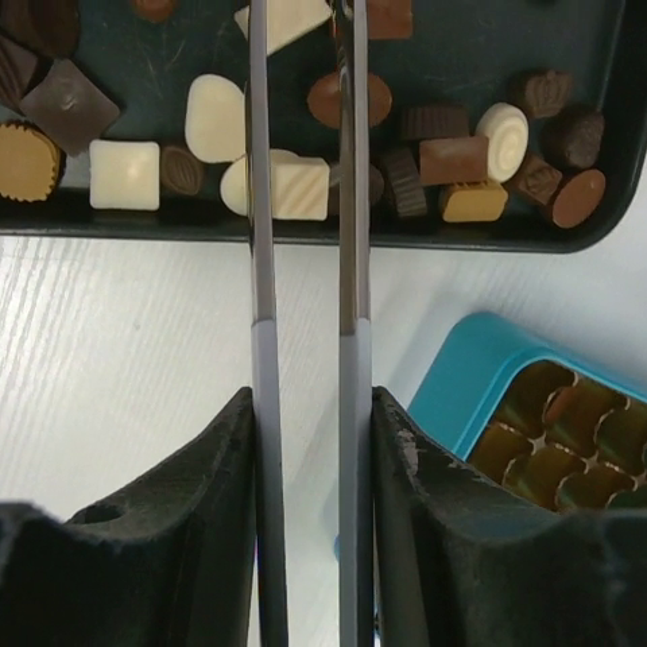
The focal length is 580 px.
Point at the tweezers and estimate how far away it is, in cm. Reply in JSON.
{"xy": [353, 613], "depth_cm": 11.5}
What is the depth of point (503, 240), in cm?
29.1
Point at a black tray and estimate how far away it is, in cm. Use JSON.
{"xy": [604, 39], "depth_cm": 29.4}
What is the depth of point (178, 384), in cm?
29.5
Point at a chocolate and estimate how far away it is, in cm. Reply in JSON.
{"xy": [68, 107], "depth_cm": 22.3}
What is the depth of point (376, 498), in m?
0.111
